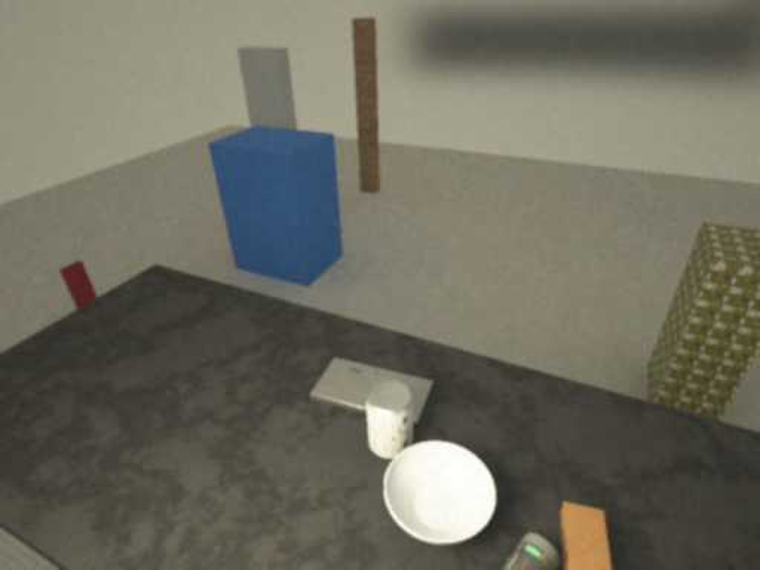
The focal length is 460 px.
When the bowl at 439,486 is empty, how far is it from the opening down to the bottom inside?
4.8 centimetres

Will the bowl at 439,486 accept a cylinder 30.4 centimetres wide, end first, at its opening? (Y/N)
N

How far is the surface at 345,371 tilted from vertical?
88 degrees

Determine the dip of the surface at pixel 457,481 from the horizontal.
37 degrees

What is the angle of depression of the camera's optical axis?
33 degrees

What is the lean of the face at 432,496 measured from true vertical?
90 degrees

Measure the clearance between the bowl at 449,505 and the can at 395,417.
2.3 centimetres

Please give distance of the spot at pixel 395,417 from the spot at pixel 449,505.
14.8 centimetres

